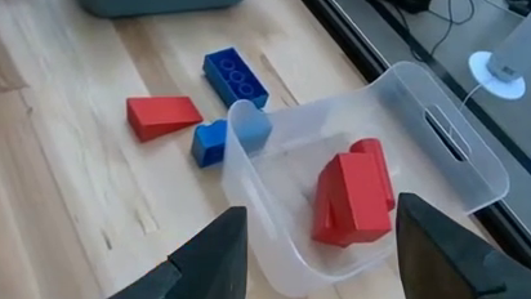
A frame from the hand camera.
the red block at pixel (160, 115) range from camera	34.8 cm
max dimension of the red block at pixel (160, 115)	6.2 cm
